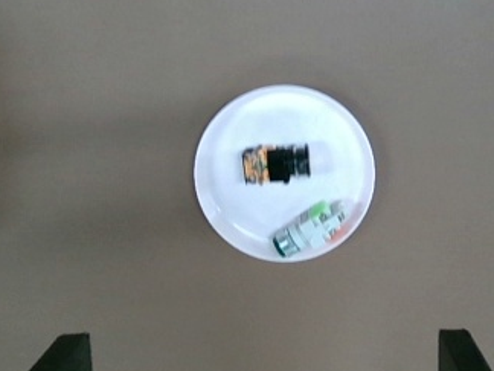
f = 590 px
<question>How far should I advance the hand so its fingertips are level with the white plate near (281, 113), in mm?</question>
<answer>447 mm</answer>
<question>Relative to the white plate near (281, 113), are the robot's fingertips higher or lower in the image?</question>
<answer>lower</answer>
